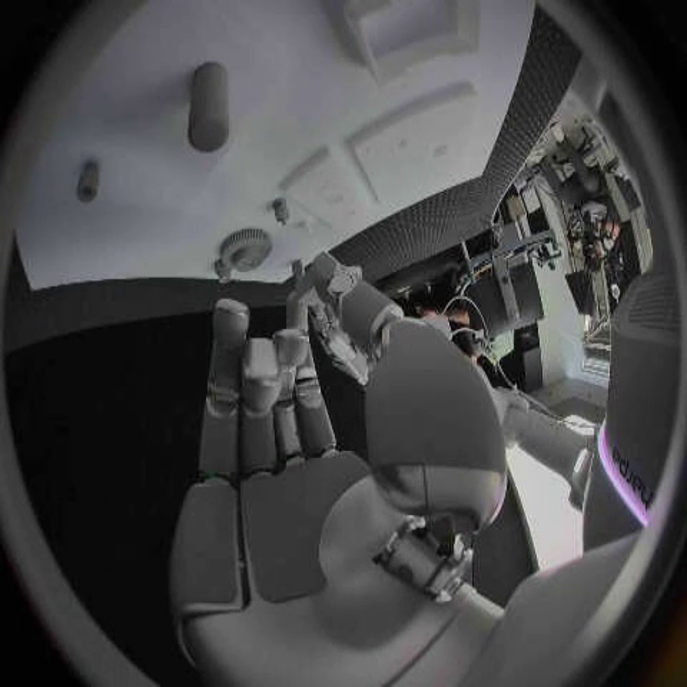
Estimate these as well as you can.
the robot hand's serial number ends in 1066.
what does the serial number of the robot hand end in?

it ends in 1066.

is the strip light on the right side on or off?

it's on, glowing purple.

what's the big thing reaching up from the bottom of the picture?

a grey robot hand

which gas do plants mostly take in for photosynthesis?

carbon dioxide

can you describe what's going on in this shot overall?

a grey robotic hand is held out near a pale surface with a few cylinders and a round ridged piece on it. off to the right there's a cluttered area with cables and equipment, plus a dark robot part with a purple light. the whole view is round, like it's through a fisheye lens.

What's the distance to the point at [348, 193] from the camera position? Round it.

7 in.

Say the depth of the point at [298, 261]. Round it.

12 in.

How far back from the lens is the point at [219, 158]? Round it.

4 in.

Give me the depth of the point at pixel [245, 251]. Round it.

7 in.

